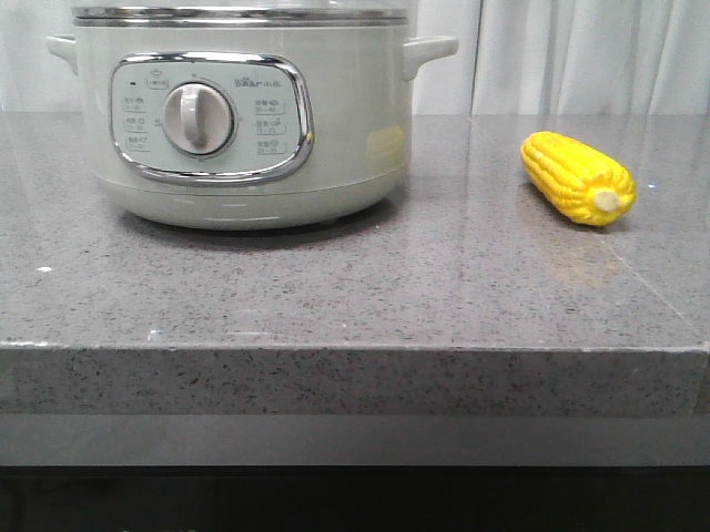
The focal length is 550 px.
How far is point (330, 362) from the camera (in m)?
0.255
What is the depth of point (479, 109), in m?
0.832
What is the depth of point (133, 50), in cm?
31.5
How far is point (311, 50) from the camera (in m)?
0.314
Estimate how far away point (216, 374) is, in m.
0.257
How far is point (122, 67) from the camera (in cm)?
31.9
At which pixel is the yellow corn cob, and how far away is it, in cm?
(584, 184), 36.5 cm
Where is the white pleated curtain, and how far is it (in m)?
(513, 58), 0.813 m
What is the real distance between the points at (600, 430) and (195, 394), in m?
0.213
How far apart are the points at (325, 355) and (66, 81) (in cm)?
77.7
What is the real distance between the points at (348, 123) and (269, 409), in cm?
18.0
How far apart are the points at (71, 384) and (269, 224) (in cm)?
14.4
